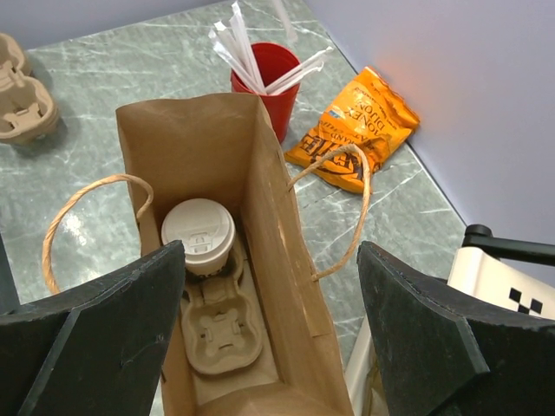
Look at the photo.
> What depth does the camera see the brown moulded-pulp carrier tray at column 221, row 329 at? In centimeters, please.
50.3 centimetres
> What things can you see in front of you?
I can see a brown paper bag with twisted handles, a lidded cup, pulp cup carriers, a red cup of wrapped straws, an orange snack bag and a counter.
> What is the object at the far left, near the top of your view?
It is a brown moulded-pulp drink carrier.
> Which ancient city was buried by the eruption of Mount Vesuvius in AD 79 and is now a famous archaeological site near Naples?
Pompeii was buried by the eruption of Mount Vesuvius in AD 79.
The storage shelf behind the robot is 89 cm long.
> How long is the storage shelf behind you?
The storage shelf behind me is 89 cm long.
> Give me the depth of the tall brown paper bag at column 209, row 147. In centimeters, please.
35.0 centimetres
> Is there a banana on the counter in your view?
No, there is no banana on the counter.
